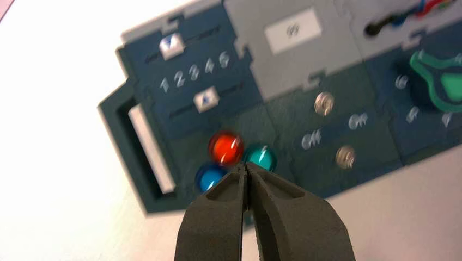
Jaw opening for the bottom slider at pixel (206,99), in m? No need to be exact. 0.02 m.
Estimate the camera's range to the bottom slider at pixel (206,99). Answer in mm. 213 mm.
